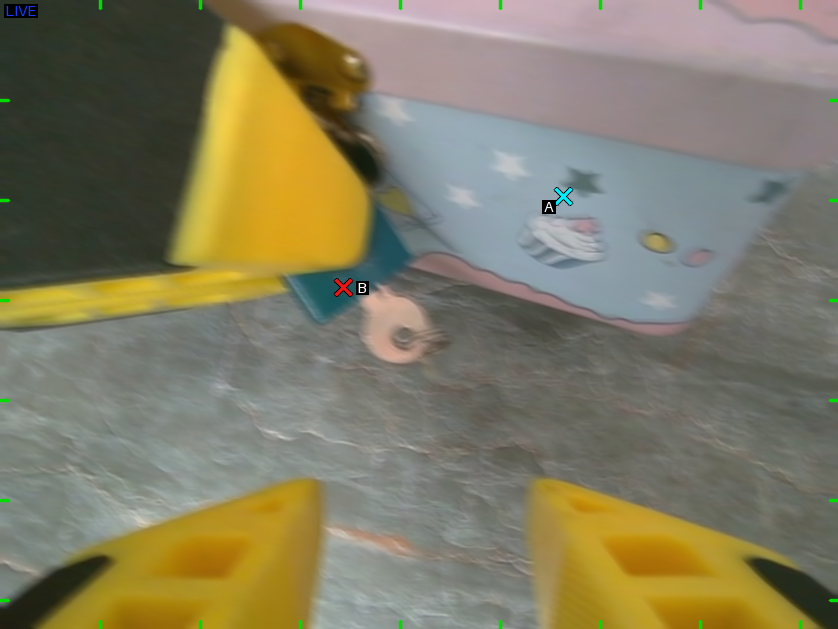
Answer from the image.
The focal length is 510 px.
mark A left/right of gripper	right
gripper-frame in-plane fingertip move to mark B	left 1.5 cm, up 3.4 cm
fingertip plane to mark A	2.3 cm
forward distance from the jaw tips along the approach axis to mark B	1.9 cm
